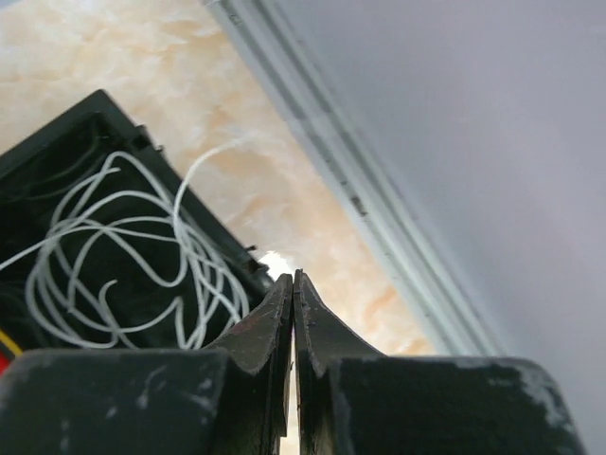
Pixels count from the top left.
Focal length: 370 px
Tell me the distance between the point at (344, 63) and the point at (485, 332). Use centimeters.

27.2 cm

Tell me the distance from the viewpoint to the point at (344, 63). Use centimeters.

31.4 cm

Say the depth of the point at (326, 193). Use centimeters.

30.5 cm

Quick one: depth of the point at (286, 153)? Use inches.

11.7 in

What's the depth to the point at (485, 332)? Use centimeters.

34.0 cm

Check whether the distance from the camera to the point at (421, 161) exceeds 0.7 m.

no

